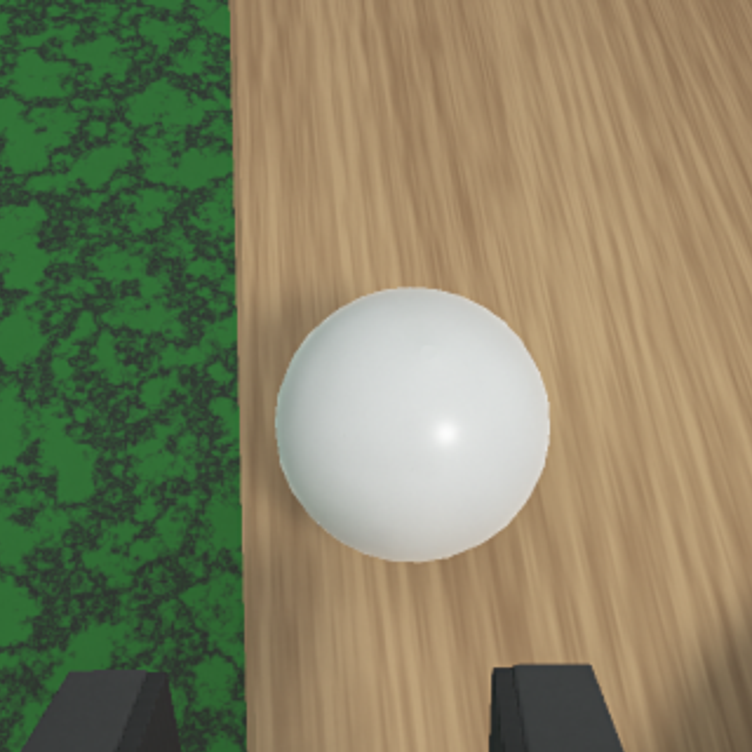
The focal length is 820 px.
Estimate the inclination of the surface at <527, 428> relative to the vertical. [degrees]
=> 38
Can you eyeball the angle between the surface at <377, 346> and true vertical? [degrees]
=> 69
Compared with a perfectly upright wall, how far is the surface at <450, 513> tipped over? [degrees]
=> 26
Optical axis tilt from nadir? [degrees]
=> 31
